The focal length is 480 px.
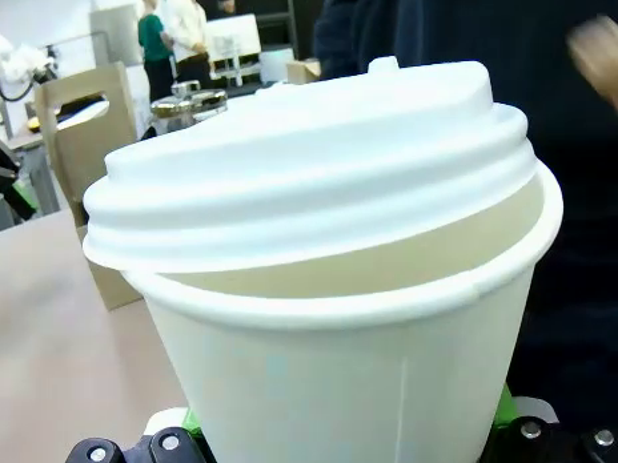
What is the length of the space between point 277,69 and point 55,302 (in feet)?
14.673

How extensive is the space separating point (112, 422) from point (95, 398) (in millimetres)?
37

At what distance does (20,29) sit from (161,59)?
2.395 m

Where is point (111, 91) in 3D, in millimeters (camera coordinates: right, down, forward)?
(-207, -146, 464)

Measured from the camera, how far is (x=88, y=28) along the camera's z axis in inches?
202.37

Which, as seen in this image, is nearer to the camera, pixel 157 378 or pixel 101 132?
pixel 157 378

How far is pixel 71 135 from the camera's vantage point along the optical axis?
0.452 metres

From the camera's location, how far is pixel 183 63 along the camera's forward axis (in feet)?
12.809

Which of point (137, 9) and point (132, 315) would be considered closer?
point (132, 315)

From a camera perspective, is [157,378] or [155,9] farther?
[155,9]

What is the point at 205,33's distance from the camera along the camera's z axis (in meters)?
4.298

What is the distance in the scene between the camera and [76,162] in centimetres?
46.8

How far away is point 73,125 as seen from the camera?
0.451 meters

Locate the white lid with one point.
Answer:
(305,164)

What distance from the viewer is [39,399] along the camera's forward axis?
0.332 m

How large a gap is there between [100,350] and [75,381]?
41 mm

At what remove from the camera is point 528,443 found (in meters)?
0.090

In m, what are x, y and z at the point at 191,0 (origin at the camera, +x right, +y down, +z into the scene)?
(-1.027, -1.984, 3.775)
